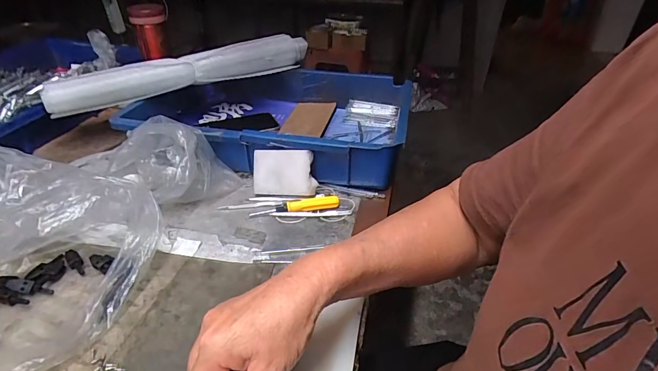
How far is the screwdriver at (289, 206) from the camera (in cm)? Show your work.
Edges: (251, 213), (340, 204)
True size across the line of sight: about 11.8 cm
Size in the image = sqrt((340 - 251)^2 + (213 - 204)^2) = 89 px
Focal length: about 380 px
Distance = focal length * true size / size in the image = 380 * 11.8 / 89 = 50.4 cm
